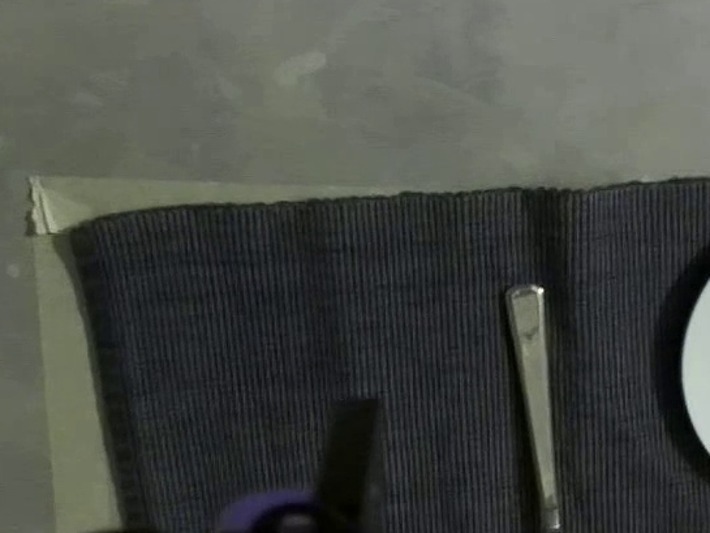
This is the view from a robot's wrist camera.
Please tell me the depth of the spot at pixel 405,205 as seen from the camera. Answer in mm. approx. 403 mm
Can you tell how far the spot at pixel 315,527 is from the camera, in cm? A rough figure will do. approx. 11 cm
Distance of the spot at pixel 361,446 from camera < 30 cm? yes
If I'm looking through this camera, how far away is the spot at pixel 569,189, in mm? approx. 392 mm
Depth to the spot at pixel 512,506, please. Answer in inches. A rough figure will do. approx. 17 in
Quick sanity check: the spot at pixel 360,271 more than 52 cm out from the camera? no
